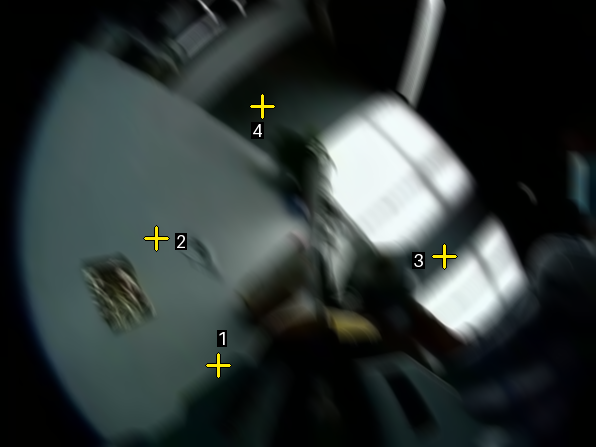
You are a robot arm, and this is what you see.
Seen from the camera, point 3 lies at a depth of 86.5 inches.
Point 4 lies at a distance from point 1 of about 122.4 inches.
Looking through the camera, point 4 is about 96.3 inches away.
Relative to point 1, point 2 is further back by 1.7 inches.
